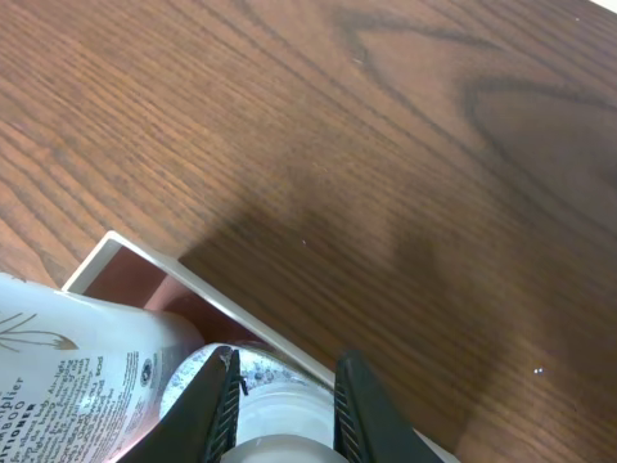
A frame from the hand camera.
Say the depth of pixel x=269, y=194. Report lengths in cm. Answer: I'd estimate 25.3 cm.
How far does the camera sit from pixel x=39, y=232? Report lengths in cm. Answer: About 24.2 cm.
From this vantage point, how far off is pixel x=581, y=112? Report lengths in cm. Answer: It's about 27.2 cm away.
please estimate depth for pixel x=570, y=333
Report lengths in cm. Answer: The depth is 24.5 cm.
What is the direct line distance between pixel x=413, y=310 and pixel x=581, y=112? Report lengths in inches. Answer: roughly 6.6 in
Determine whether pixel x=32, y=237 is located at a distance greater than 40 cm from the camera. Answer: no
